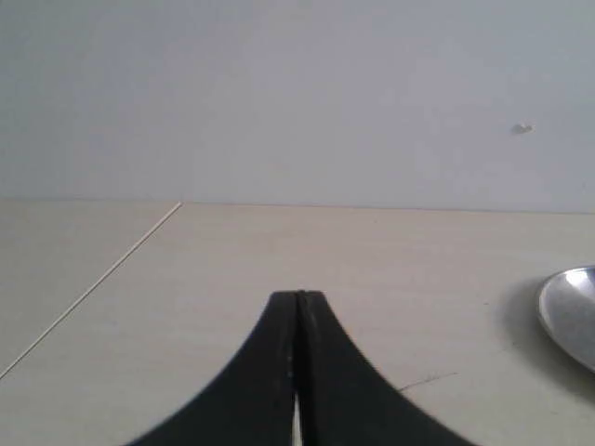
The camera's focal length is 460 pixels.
Horizontally speaking, is the plate seen at (572, 316) right of the tool tip? Format: JSON
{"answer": true}

Report the distance the plate seen at (572, 316) lies ahead of the fingertips along the gripper's heading. (in meters) Format: JSON
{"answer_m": 0.274}

